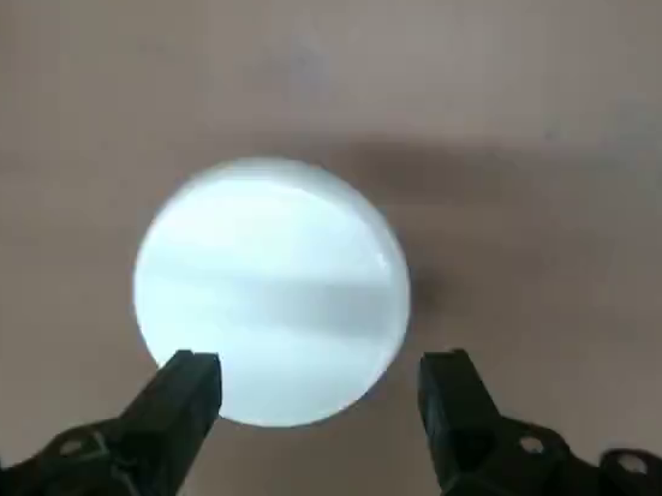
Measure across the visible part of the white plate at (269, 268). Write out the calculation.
Actual size ≈ 16.5 cm
Edges: (167, 204), (380, 376)
Apparent size = √((380 - 167)² + (376 - 204)²) = 274 px
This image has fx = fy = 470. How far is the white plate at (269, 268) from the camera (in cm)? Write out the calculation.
Depth = focal length · actual size / apparent size = 470 · 16.5 / 274 = 28.3 cm
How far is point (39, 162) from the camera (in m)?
0.309
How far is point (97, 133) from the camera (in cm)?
30.0
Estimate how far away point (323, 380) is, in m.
0.287
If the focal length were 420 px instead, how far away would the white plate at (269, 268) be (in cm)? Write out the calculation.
Depth = focal length · actual size / apparent size = 420 · 16.5 / 274 = 25.3 cm
